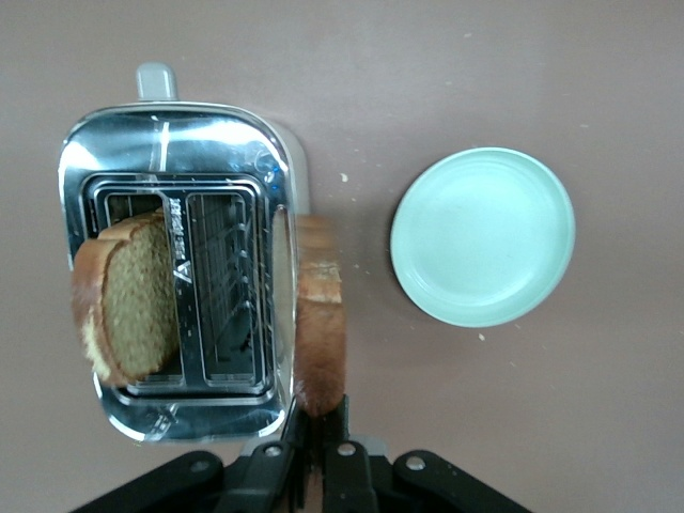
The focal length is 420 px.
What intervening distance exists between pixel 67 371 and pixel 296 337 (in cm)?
48.9

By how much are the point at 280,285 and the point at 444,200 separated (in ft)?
0.783

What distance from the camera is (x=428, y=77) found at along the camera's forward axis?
42.2 centimetres

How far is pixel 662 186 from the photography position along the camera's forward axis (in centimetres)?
46.1

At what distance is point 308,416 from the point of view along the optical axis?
0.144m

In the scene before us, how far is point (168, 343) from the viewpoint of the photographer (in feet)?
1.017

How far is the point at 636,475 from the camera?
568mm

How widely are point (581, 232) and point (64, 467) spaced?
0.703 m

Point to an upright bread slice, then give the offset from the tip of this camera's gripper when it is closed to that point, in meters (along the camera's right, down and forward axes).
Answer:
(319, 310), offset (0.001, -0.046, -0.024)

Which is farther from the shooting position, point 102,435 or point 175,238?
point 102,435

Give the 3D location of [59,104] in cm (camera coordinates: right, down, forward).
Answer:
(-28.9, -15.9, 41.4)

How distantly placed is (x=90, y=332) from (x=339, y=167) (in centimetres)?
28.7

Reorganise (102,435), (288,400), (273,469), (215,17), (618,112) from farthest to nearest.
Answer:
(102,435) > (618,112) > (215,17) > (288,400) > (273,469)

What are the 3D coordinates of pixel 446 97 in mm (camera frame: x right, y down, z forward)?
(104, -169, 427)

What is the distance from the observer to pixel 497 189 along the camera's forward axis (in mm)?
448

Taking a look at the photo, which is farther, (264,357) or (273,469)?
(264,357)

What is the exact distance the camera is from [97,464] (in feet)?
1.744

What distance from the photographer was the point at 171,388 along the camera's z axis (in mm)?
302
